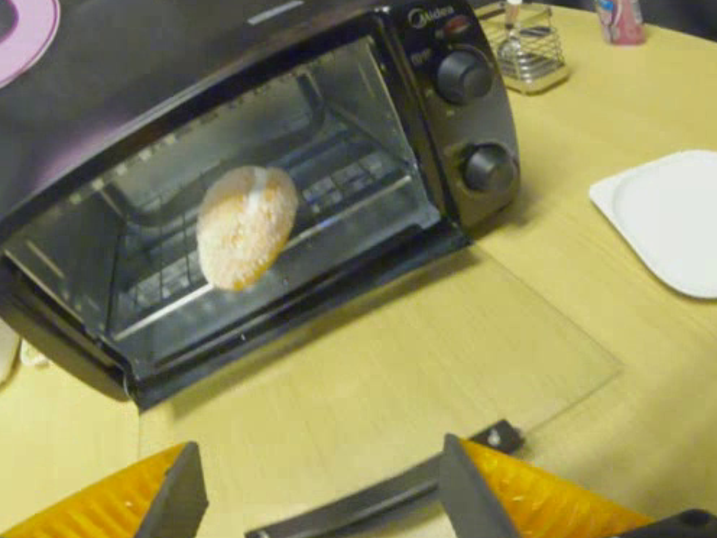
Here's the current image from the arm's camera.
> I need to know: is the black toaster oven near x=464, y=117 over 63cm from the camera?
A) Yes
B) No
B
> What's the range from the camera to the empty white square plate near x=697, y=221?
A) 55.3cm
B) 26.0cm
B
> Estimate depth: point x=518, y=259.
A) 45.4cm
B) 30.3cm
B
> Judging by depth only, is point x=542, y=433 nearer to the viewer than point x=172, y=495?
A) No
B) Yes
A
